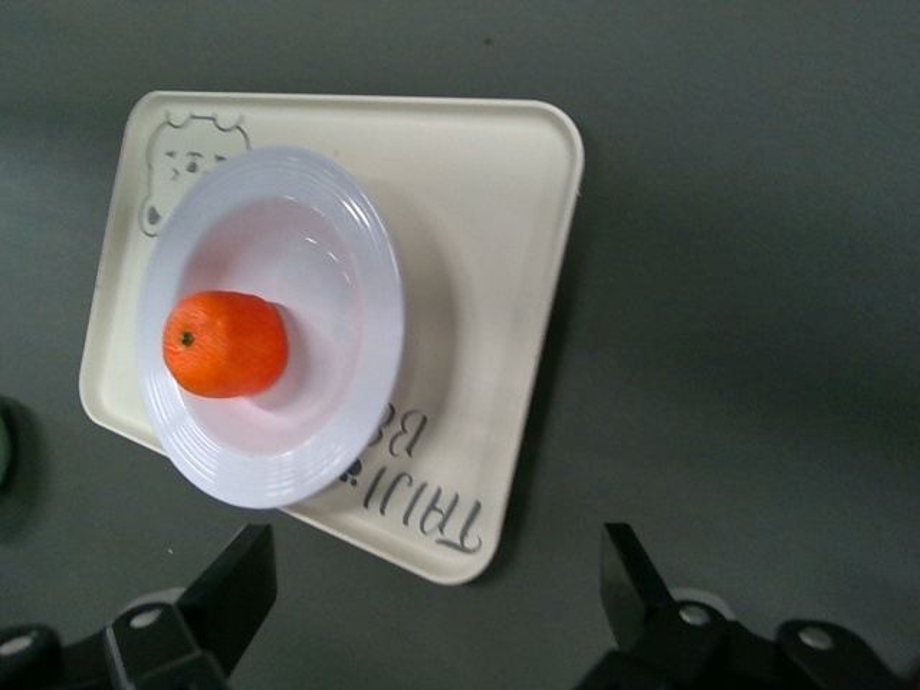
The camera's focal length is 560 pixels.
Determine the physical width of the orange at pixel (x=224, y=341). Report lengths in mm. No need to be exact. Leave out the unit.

73

